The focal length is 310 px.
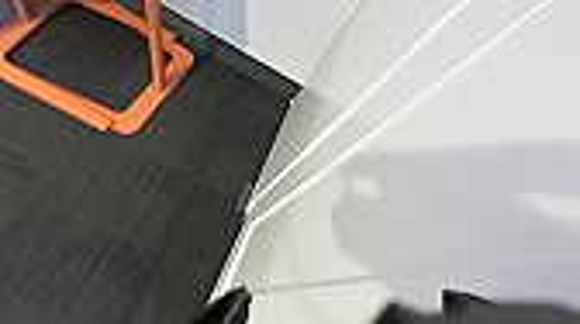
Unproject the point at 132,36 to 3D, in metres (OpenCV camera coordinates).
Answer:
(-0.535, -0.471, 1.077)

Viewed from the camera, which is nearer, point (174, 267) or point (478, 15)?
point (478, 15)

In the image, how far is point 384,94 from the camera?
406mm

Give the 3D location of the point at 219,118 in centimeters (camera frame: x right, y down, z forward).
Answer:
(-23.8, -18.5, 110.5)

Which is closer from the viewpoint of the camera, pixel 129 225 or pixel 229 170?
pixel 129 225

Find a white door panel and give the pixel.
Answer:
[450, 174]

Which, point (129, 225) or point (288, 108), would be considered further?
point (288, 108)

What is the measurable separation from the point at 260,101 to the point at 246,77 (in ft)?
0.378

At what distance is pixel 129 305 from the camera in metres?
0.792

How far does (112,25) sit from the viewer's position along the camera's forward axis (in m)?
1.061

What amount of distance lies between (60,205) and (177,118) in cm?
41.9

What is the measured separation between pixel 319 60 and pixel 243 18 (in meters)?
0.285

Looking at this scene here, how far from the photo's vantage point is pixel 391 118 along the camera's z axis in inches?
14.02

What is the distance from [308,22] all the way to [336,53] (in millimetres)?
189

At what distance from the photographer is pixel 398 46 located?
1.439ft

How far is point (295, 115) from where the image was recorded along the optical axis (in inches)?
40.07

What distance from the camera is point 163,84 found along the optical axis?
1019mm

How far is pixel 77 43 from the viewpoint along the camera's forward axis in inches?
39.17
